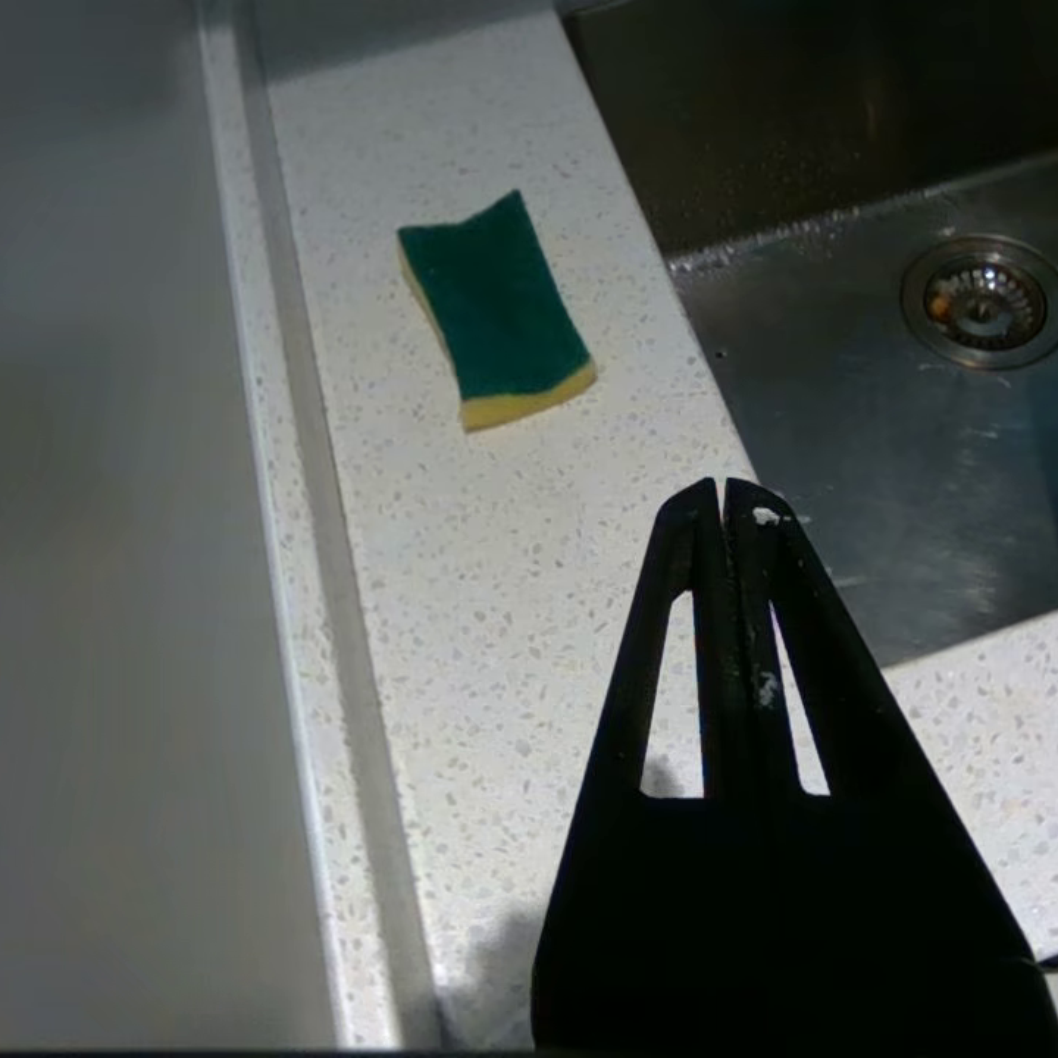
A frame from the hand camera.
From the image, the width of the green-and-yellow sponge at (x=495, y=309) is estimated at 5 centimeters.
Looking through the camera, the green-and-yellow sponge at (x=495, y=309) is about 38 centimeters away.
